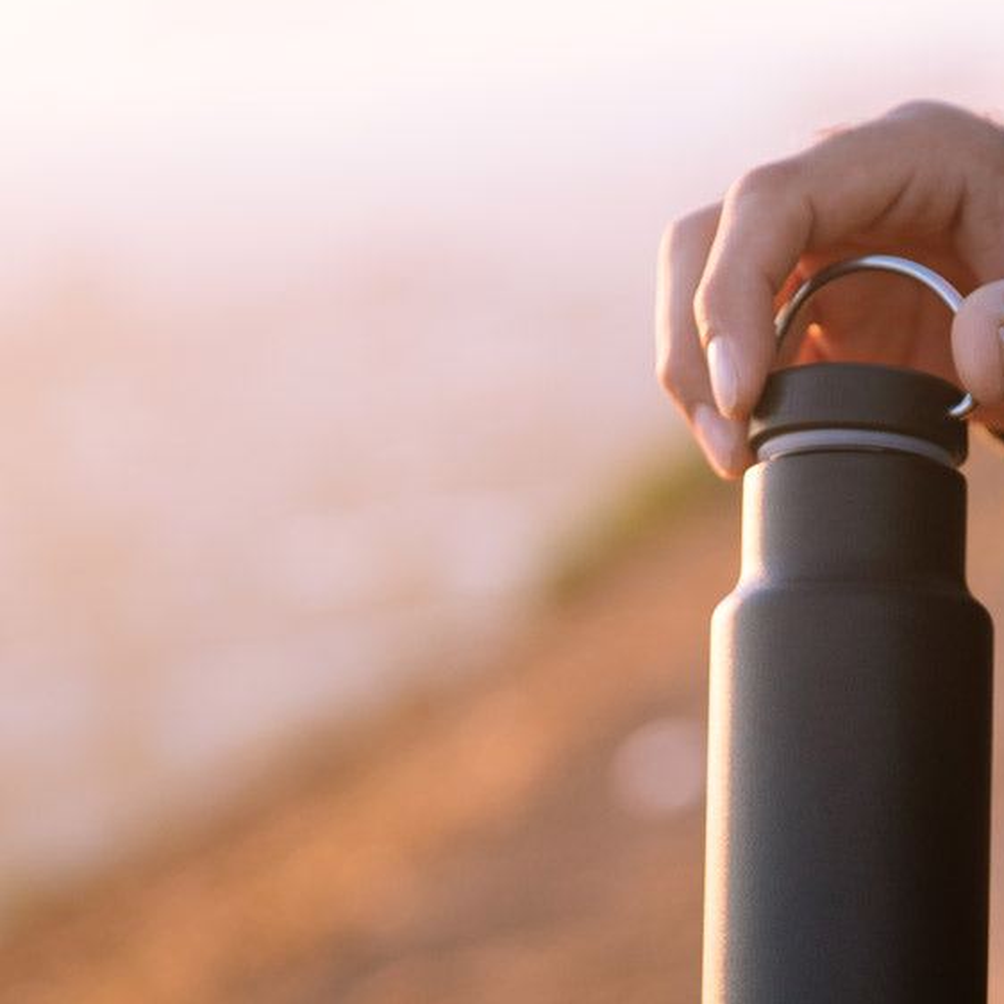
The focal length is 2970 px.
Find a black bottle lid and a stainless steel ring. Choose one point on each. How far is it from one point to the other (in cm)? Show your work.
Black bottle lid: at (860, 411), depth: about 77.7 cm
Stainless steel ring: at (853, 267), depth: about 83.6 cm
Gap in the image plane: about 4.9 cm
Depth gap = 83.6 - 77.7 = 5.9 cm
Distance = sqrt(gap in the image plane^2 + depth gap^2) = sqrt(4.9^2 + 5.9^2) = 7.7 cm
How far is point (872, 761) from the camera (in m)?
0.76
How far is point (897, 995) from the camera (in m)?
0.76
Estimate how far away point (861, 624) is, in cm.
76.4
